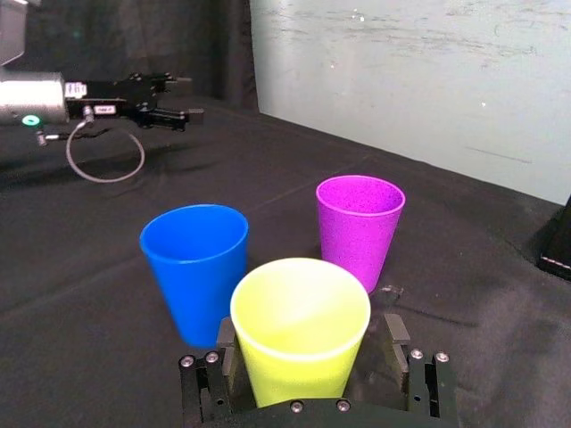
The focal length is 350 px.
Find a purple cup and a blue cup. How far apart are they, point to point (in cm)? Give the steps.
Purple cup: at (359, 227), depth ≈ 23.4 cm
Blue cup: at (194, 267), depth ≈ 18.5 cm
Difference in the image plane ≈ 9.8 cm
Depth difference = 23.4 - 18.5 = 4.9 cm
Straight-line distance = √(difference in the image plane² + depth difference²) = √(9.8² + 4.9²) = 11.0 cm
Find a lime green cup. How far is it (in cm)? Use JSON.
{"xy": [299, 332], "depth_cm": 19.3}
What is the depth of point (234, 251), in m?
0.197
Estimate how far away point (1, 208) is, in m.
0.400
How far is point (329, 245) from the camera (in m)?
0.259
